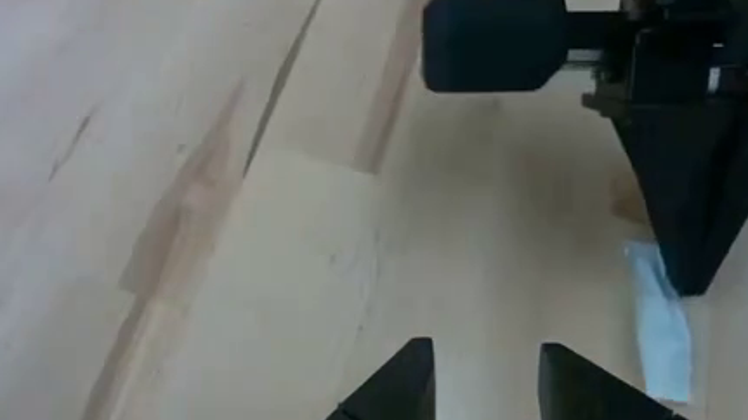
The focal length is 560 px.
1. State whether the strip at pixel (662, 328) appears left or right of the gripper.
Right.
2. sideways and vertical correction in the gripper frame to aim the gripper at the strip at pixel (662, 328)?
Right by 6.8 cm; down by 3.4 cm.
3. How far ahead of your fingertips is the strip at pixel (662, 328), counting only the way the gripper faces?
Approximately 8.5 cm.
